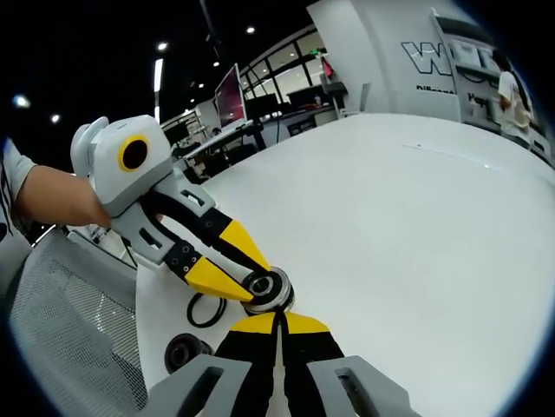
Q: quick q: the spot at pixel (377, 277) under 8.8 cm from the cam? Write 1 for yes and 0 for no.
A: 0
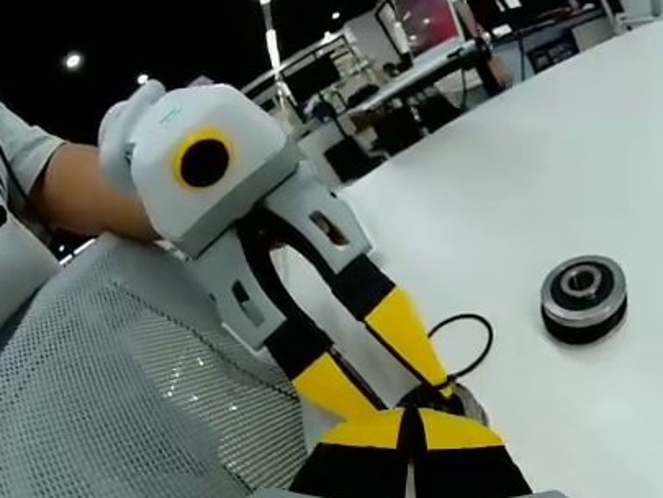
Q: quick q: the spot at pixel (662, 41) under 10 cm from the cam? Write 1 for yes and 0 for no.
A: 0
